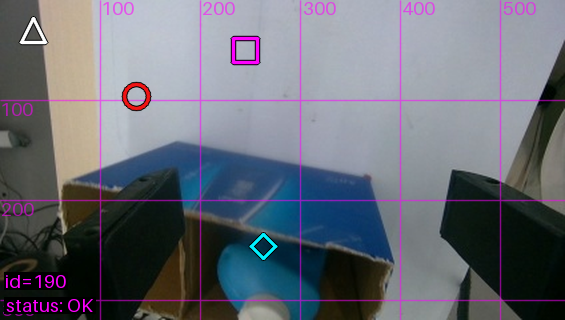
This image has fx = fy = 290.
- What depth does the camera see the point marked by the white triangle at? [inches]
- 48.1in
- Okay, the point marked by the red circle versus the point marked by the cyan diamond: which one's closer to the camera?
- the point marked by the cyan diamond
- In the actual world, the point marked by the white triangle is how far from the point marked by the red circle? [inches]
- 52.0in
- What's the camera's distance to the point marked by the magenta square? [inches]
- 12.6in
